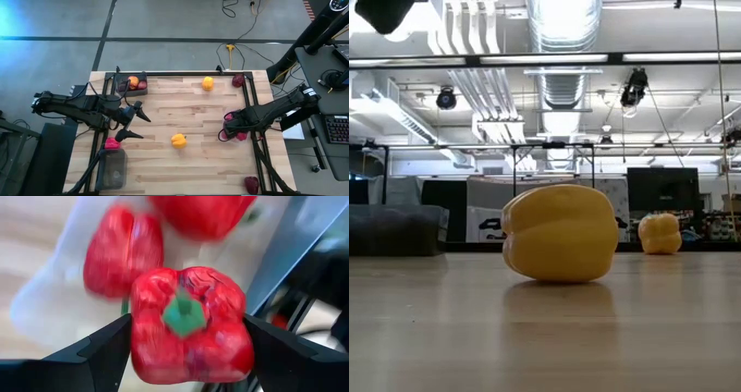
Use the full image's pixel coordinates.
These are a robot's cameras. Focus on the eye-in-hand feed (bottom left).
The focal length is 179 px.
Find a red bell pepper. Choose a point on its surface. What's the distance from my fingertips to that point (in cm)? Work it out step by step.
Where the fingertips would meet: at (190, 324), depth ≈ 10.9 cm
Red bell pepper: at (190, 327), depth ≈ 8.6 cm
Ahead = object depth - fingertip depth = 8.6 - 10.9 = -2.3 cm
Right of the fingertips ≈ -0.2 cm
Down from the fingertips ≈ -0.3 cm
Total distance = √(ahead² + right² + down²) = √((-2.3)² + (-0.2)² + (-0.3)²) = 2.3 cm
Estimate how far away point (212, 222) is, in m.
0.119
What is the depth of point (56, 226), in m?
0.164
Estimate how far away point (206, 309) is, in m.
0.089
